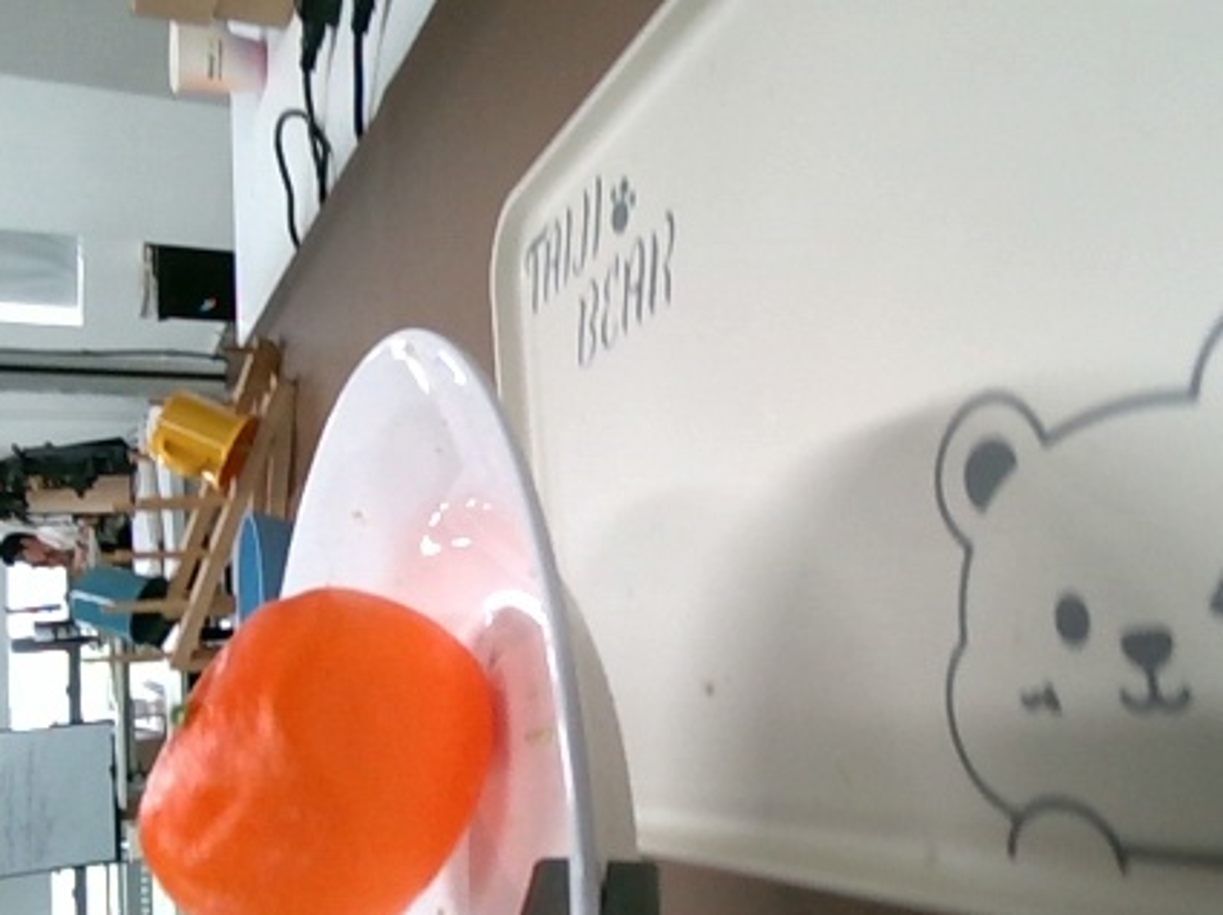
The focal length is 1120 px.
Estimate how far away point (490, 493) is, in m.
0.229
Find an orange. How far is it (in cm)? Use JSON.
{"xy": [315, 786], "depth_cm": 21.3}
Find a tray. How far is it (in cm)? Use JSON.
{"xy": [1005, 384], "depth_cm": 24.0}
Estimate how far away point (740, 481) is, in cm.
33.4
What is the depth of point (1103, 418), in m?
0.218
